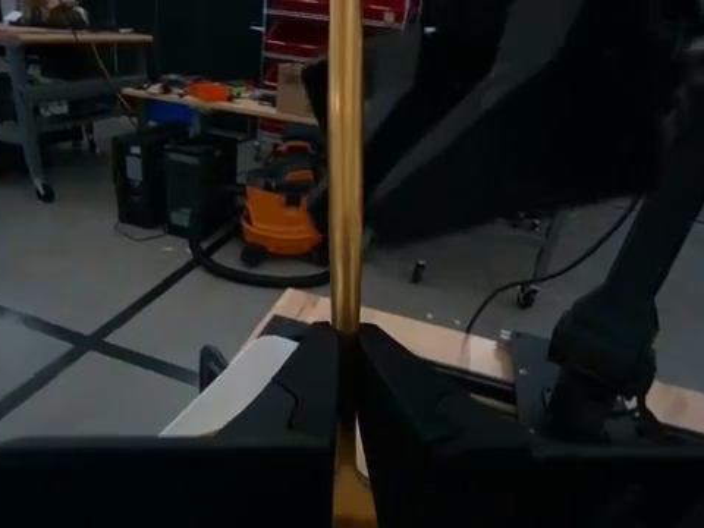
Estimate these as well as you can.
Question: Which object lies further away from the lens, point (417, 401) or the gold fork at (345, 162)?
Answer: gold fork at (345, 162)

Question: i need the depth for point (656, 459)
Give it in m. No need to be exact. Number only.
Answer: 0.04

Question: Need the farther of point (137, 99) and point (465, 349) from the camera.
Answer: point (137, 99)

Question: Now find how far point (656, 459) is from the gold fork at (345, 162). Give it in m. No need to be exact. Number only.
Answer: 0.07

